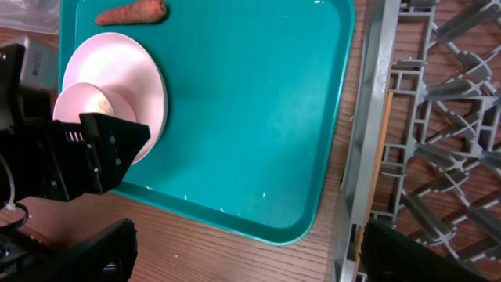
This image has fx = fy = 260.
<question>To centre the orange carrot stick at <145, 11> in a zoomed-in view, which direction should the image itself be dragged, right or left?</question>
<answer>right</answer>
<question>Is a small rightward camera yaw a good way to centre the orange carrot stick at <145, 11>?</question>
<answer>no</answer>
